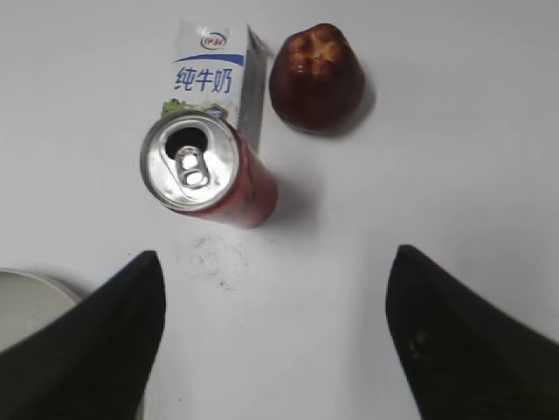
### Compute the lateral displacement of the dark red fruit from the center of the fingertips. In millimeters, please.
30 millimetres right.

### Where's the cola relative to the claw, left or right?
Left.

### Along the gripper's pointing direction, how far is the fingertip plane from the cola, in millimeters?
About 103 millimetres.

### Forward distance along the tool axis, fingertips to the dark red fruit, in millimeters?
About 191 millimetres.

